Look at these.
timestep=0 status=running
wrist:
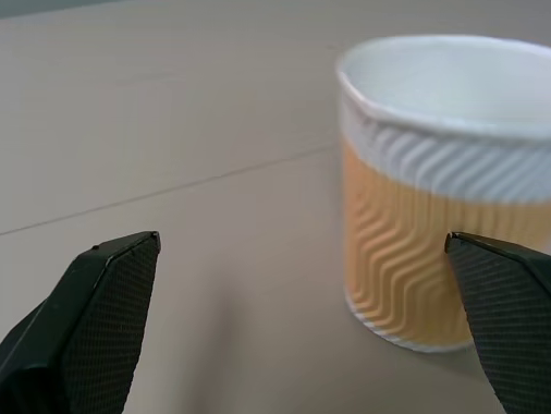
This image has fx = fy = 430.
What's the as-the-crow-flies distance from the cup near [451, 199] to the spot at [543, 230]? 2.8 cm.
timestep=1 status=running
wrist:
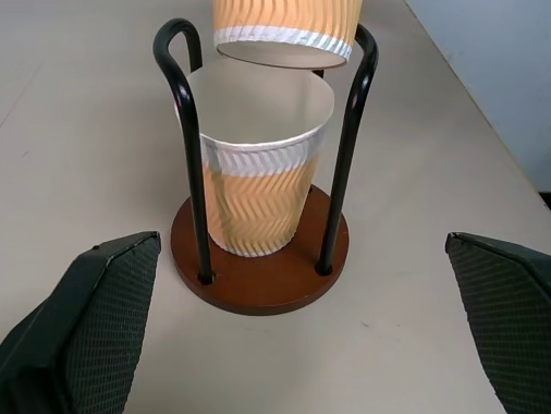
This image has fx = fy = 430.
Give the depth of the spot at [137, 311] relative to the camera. 8.8 cm.
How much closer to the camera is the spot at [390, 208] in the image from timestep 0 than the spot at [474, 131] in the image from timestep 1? 23.0 cm.
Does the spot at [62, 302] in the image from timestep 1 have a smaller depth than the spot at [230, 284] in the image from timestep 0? Yes.
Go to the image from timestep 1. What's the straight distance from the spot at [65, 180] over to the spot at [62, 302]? 25.2 cm.
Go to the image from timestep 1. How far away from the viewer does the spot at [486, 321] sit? 9.0 cm.
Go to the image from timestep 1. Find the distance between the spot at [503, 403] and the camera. 8.3 cm.
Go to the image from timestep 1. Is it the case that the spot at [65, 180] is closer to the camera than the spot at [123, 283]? No.
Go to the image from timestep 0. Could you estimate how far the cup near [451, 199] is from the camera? 10.5 cm.
